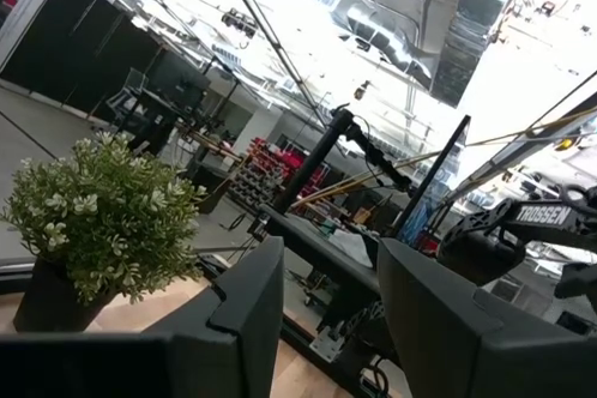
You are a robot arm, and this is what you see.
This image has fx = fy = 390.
<question>left or right to line up w/ the plant?</question>
<answer>left</answer>
<question>Forward gap along the gripper's axis between gripper tips and the plant (inches)? Just the number.</question>
<answer>8.8</answer>
